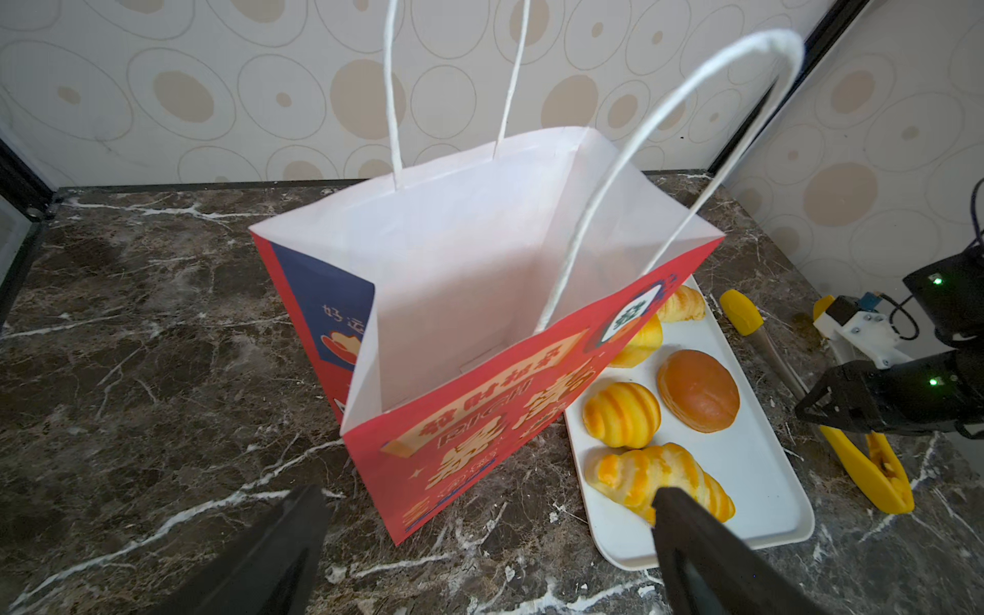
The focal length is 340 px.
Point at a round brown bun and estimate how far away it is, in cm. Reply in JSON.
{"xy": [698, 389], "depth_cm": 40.5}
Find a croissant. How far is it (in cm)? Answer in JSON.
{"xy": [630, 475], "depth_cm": 34.5}
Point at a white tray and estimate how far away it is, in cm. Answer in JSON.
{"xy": [739, 453], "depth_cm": 41.7}
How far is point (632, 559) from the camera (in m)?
0.337
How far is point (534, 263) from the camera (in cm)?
32.9
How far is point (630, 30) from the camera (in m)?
0.525
